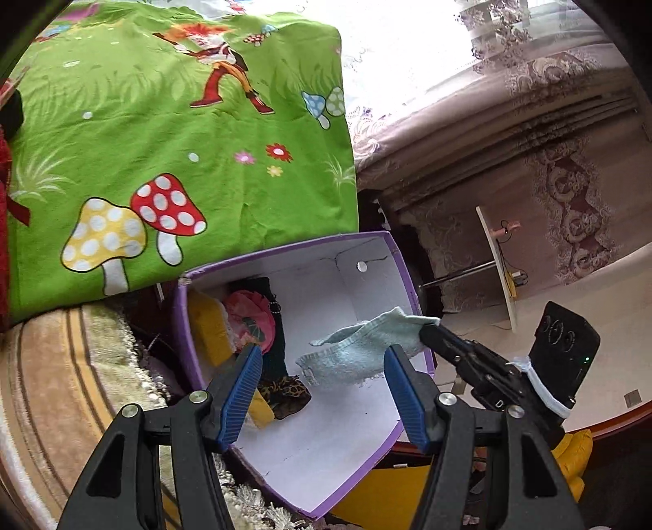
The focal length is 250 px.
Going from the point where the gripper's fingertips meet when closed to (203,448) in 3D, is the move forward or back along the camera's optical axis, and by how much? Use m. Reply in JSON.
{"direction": "back", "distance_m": 0.076}

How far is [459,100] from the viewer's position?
66.3 cm

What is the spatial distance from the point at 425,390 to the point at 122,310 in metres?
0.192

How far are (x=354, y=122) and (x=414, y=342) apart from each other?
1126mm

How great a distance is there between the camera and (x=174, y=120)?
0.555 ft

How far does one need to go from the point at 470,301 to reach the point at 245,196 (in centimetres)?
189.2

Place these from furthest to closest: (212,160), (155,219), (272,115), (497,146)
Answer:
(497,146)
(272,115)
(212,160)
(155,219)

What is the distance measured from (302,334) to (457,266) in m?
1.694

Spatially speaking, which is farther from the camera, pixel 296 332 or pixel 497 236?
pixel 497 236

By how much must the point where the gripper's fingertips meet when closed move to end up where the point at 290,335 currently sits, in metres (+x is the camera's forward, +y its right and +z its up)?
(0.200, -0.041, -0.037)

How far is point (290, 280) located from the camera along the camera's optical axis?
1.166ft

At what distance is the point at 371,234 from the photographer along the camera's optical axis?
1.071 ft

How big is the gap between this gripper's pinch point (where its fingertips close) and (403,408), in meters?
0.058

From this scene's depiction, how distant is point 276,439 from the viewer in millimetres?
271

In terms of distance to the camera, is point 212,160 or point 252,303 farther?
point 252,303

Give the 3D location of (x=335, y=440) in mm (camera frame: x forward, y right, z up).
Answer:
(294, 19, -217)

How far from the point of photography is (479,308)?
5.169ft

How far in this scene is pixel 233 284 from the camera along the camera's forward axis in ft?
0.922

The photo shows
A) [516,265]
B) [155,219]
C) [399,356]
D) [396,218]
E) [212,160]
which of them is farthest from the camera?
[396,218]

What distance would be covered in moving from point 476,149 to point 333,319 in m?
1.477

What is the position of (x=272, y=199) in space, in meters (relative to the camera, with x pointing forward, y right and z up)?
(0.230, -0.047, 0.079)

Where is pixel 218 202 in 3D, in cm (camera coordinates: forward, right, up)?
(18.9, -8.5, 6.6)

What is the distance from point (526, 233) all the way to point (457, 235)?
0.527 meters

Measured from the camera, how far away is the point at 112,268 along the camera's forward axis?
0.117 metres

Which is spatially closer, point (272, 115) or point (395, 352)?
point (395, 352)

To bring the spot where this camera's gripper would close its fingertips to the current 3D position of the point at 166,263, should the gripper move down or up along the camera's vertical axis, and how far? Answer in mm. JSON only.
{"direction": "up", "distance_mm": 47}

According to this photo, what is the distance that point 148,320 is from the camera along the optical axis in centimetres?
16.4
